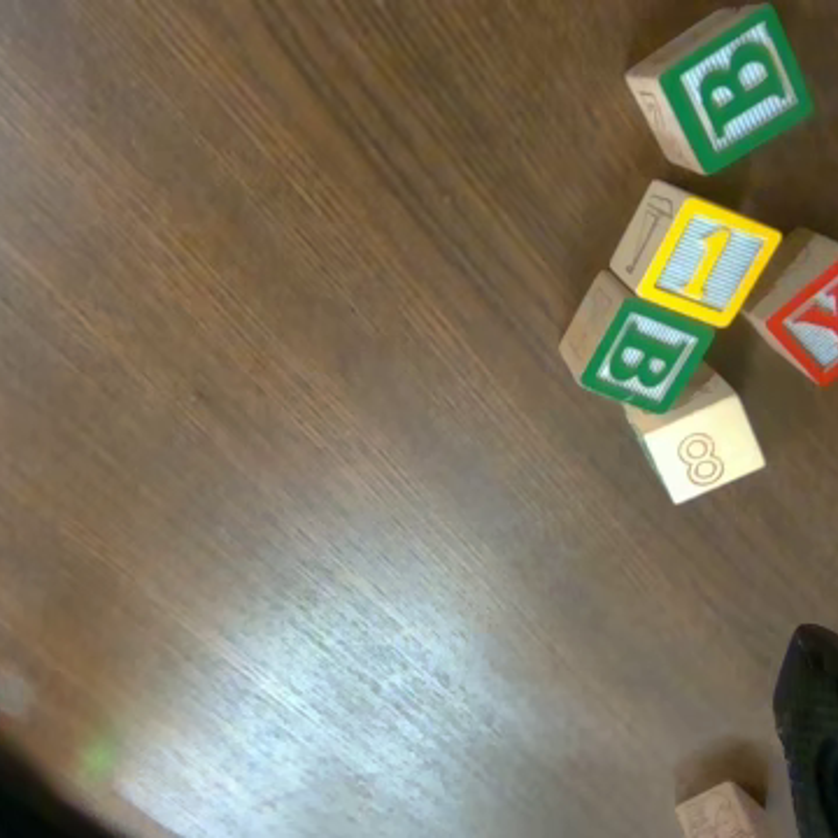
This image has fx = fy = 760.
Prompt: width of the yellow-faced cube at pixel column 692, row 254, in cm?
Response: 3.8 centimeters.

